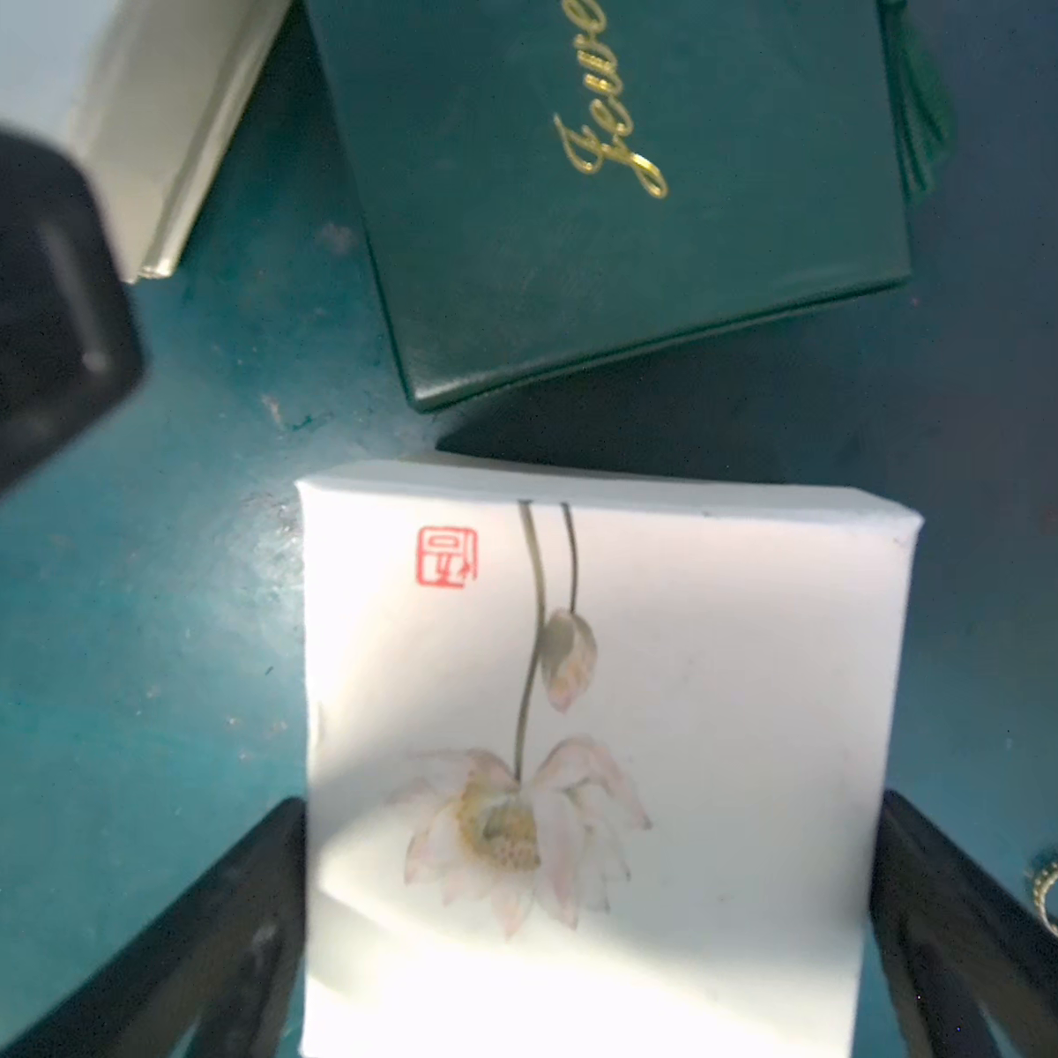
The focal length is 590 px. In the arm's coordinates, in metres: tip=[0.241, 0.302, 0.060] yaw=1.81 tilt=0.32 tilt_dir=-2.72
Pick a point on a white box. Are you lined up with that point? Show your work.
White box: at (625, 905)
Spot straight below the gripper: (604, 856)
Error right in the image ≈ 0.003 m
Error up in the image ≈ 0.000 m
Image right, in the arm's axes = (cos(yaw), sin(yaw)) = (cos(1.81), sin(1.81)) = (-0.237, 0.972)
Image up, in the arm's axes = (-sin(yaw), cos(yaw)) = (-0.972, -0.237)
Move = error right × image right + error up × image up = 0.003 × (-0.237, 0.972) + 0.000 × (-0.972, -0.237) = (-0.001, 0.003) m
New position = tip + move = (0.241, 0.302) + (-0.001, 0.003) = (0.240, 0.305) m
Distance to move = √((-0.001)² + 0.003²) = 0.003 m
Lined up (within 0.02 m)? 0.003 < 0.02, so yes
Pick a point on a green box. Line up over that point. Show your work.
Green box: at (625, 170)
Spot straight below the gripper: (604, 856)
Error right in the image ≈ 0.002 m
Error up in the image ≈ 0.100 m
Image right, in the arm's axes = (cos(yaw), sin(yaw)) = (cos(1.81), sin(1.81)) = (-0.237, 0.972)
Image up, in the arm's axes = (-sin(yaw), cos(yaw)) = (-0.972, -0.237)
Move = error right × image right + error up × image up = 0.002 × (-0.237, 0.972) + 0.100 × (-0.972, -0.237) = (-0.098, -0.022) m
New position = tip + move = (0.241, 0.302) + (-0.098, -0.022) = (0.143, 0.280) m
Distance to move = √((-0.098)² + (-0.022)²) = 0.100 m
Lined up before the move (within 0.02 m)? 0.100 ≥ 0.02, so no
